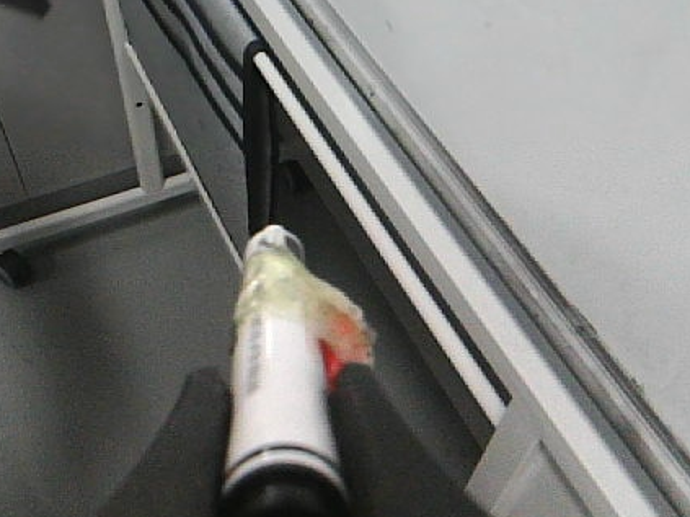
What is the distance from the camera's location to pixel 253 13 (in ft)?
1.675

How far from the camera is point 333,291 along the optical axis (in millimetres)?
150

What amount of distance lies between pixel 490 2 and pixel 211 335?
1091 mm

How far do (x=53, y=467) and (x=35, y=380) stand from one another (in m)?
0.149

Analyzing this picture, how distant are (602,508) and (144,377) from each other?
1035 millimetres

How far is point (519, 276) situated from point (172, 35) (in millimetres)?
529

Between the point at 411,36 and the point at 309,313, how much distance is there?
23.0 cm

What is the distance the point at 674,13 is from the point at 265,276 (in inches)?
5.29

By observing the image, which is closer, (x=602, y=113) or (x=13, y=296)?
(x=602, y=113)

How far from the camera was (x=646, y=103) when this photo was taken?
22.8cm

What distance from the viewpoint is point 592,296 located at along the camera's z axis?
28.3 centimetres

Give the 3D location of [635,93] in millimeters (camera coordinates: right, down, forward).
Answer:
(81, -47, 231)

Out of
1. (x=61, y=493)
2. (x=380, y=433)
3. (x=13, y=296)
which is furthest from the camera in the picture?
(x=13, y=296)

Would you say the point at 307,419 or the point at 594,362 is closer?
the point at 307,419

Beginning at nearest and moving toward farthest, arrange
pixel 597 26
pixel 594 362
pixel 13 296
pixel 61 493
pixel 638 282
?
pixel 597 26
pixel 638 282
pixel 594 362
pixel 61 493
pixel 13 296

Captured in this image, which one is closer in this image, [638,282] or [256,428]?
[256,428]

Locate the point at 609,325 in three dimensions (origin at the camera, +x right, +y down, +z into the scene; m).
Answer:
(0.089, 0.022, 0.280)

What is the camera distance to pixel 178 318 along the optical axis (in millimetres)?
1327

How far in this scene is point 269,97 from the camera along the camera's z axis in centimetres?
60.4

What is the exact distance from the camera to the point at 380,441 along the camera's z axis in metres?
0.091

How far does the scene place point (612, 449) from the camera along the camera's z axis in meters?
0.320

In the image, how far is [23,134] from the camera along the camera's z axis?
120.3 cm

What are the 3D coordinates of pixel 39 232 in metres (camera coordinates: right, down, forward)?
(-0.532, -0.045, 1.360)
